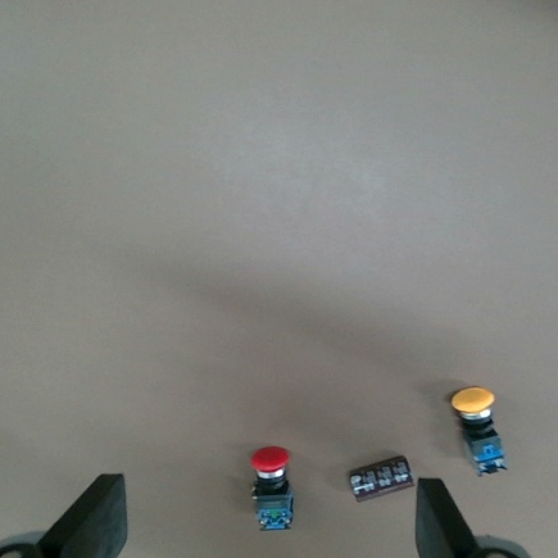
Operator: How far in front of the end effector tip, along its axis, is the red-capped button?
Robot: 12.6 inches.
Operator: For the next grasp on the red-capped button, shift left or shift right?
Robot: Left.
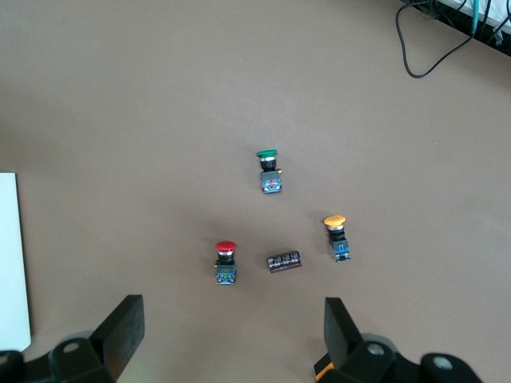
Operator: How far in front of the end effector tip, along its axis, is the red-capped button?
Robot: 15.8 inches.
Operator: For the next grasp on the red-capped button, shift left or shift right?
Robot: Left.
